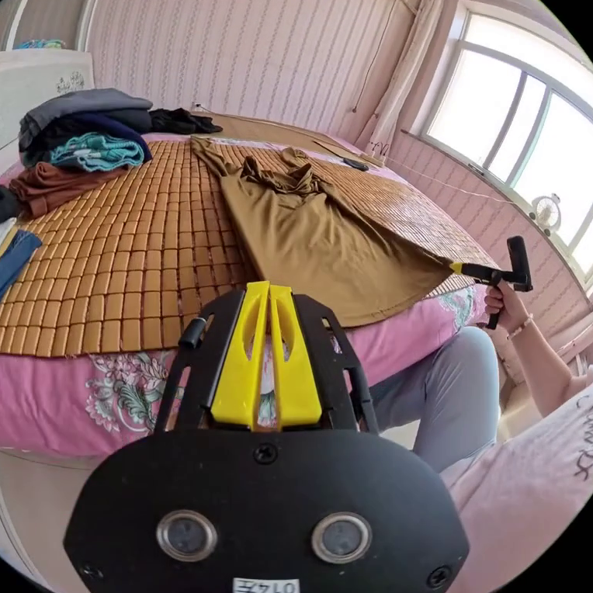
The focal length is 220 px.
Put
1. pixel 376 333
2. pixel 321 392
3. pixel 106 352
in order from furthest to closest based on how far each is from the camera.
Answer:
pixel 376 333
pixel 106 352
pixel 321 392

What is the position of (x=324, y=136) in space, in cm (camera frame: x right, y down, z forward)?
(29.7, -146.4, 169.6)

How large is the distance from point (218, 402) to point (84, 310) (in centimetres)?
27.4

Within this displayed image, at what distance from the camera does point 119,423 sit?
0.521 ft

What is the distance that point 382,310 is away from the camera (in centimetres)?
36.6

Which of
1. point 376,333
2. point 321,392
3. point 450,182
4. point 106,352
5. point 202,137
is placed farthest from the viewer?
point 450,182

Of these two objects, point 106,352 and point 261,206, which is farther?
point 261,206

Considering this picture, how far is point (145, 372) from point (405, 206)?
1.121 m

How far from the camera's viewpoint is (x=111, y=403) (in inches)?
6.38

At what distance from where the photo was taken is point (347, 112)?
1765mm

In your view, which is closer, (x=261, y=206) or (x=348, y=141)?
(x=261, y=206)

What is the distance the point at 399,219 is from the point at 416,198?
0.619 metres

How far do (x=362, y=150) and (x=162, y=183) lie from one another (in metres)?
2.357

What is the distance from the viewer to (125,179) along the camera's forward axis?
388 millimetres

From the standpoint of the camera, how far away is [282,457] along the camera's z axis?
0.047 metres

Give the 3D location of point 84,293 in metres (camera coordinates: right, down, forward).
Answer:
(-0.280, 0.001, 0.203)

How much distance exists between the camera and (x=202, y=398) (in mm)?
63

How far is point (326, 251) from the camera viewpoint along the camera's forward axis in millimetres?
403

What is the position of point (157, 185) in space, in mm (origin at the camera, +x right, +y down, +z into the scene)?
(-324, -262, 408)

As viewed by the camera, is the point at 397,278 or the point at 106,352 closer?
the point at 106,352

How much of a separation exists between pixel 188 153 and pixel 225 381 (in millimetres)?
798

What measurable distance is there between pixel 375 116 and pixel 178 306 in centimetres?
269.4

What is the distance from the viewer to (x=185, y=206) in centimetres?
38.5
